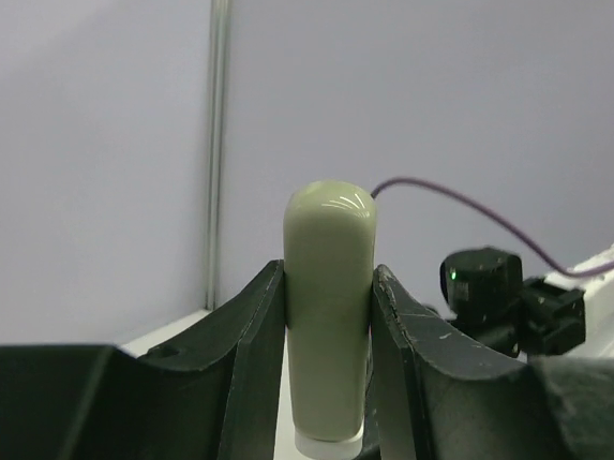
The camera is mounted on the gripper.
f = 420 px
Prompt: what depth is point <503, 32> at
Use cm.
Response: 71.9 centimetres

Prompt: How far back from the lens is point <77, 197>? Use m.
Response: 0.754 metres

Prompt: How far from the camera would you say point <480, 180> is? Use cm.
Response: 77.3 centimetres

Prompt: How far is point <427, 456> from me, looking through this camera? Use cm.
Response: 6.7 centimetres

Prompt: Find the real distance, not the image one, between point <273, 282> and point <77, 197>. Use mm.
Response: 750 millimetres

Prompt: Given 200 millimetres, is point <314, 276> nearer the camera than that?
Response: yep

